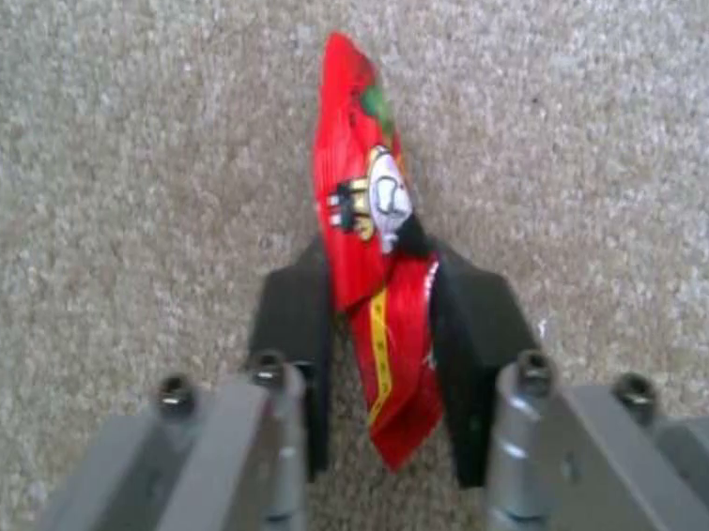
Give the pixel coordinates of a red snack wrapper. Answer 'none' if you can't see it.
column 366, row 207
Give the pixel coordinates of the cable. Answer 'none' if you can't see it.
none
